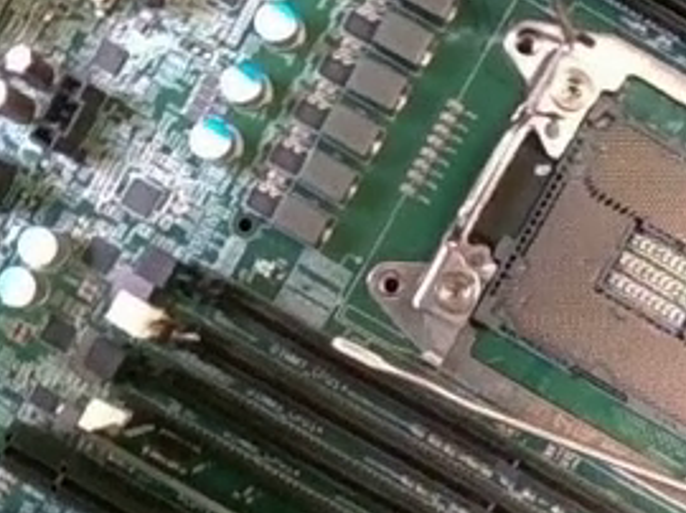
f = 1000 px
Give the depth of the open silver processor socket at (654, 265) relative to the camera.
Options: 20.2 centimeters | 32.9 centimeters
20.2 centimeters
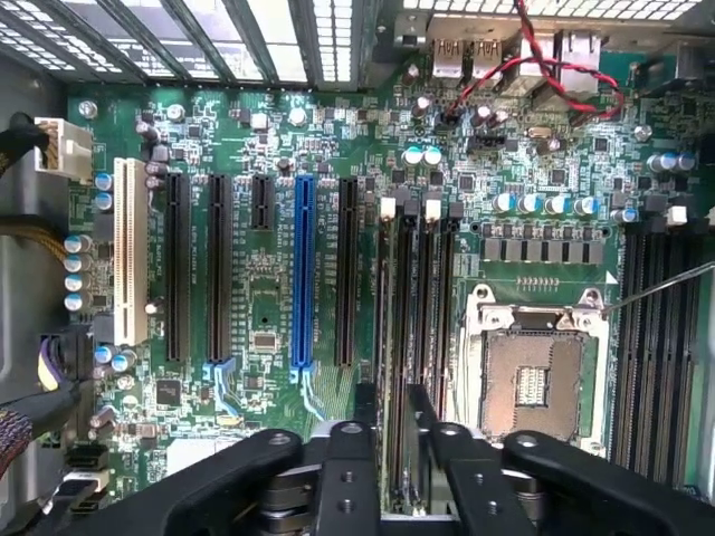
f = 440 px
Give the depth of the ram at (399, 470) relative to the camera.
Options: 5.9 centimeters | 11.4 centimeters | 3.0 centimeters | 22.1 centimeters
22.1 centimeters
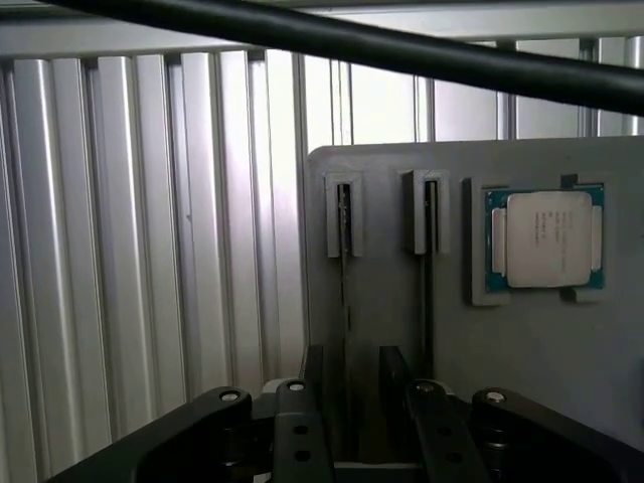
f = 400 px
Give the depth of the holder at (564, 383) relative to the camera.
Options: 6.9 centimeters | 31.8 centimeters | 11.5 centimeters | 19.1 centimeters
19.1 centimeters
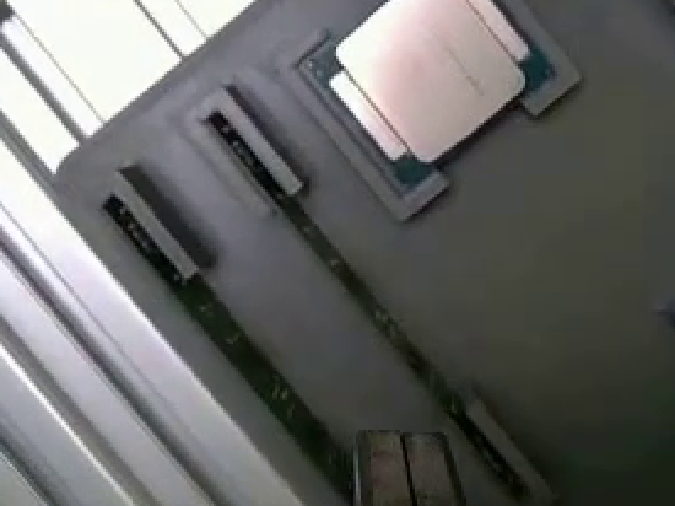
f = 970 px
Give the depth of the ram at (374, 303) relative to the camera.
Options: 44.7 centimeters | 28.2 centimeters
28.2 centimeters
